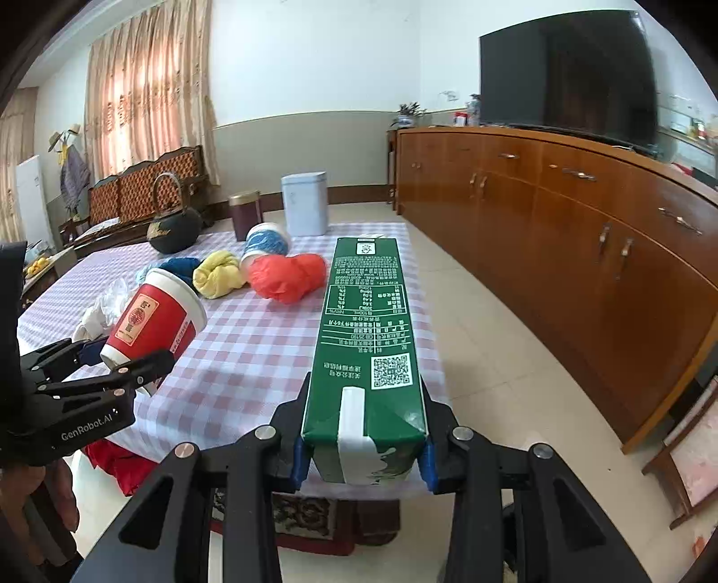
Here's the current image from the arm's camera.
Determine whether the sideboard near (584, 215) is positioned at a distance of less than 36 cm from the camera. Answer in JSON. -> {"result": false}
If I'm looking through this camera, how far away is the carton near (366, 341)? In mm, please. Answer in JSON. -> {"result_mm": 106}
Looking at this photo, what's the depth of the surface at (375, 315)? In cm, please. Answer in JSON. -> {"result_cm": 11.7}
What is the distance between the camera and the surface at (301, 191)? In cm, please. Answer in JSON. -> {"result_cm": 49.0}
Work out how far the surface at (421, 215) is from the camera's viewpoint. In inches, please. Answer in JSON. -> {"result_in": 73.2}
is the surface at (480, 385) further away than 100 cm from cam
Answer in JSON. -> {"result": false}
